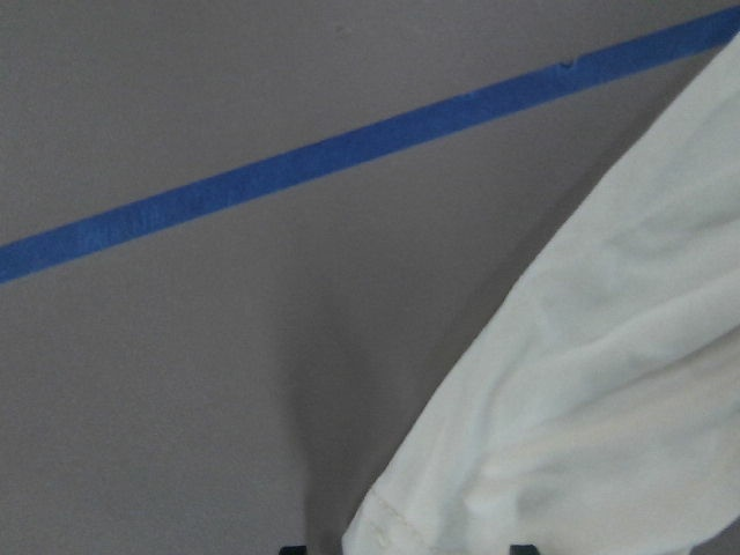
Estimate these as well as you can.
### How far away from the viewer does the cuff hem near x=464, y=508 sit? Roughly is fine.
Around 16 centimeters.

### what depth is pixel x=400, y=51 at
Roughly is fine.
Around 16 centimeters.

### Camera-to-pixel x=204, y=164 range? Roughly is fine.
Around 15 centimeters.

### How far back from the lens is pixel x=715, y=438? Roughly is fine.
Around 16 centimeters.

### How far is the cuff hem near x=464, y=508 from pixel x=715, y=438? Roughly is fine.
Around 8 centimeters.

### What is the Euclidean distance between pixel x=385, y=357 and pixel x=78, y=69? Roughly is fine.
Around 12 centimeters.

